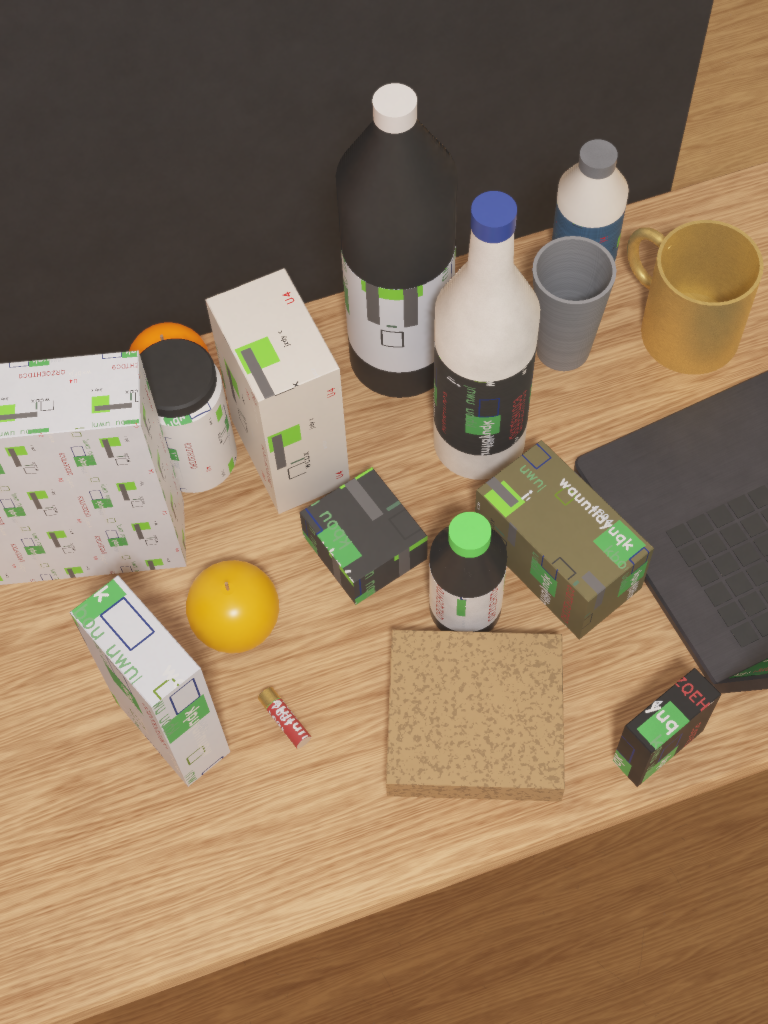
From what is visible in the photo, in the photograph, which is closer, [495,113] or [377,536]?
[377,536]

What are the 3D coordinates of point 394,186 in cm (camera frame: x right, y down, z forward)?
(0.7, -22.7, 105.8)

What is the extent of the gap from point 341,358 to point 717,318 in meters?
0.316

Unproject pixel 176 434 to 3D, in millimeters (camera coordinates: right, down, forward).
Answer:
(-158, -59, 1154)

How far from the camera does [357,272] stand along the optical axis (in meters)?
1.145

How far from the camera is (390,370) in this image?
1245 mm

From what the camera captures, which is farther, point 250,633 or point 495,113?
point 495,113

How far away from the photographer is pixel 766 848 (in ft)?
6.430

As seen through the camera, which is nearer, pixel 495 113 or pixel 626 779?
pixel 626 779

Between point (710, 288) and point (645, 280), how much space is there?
5.8 centimetres

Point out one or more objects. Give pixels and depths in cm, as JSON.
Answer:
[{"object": "bottle", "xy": [395, 244], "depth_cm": 109.4}, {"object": "cup", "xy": [571, 280], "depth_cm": 125.6}]

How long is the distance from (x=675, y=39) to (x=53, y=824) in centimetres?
106.1

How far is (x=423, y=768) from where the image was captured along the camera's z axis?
43.27 inches

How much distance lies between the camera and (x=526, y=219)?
5.993ft

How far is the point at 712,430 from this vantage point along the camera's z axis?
1.246 metres

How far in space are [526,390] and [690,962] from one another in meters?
1.028

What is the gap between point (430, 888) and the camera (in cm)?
110.7

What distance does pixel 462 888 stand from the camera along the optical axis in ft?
6.382
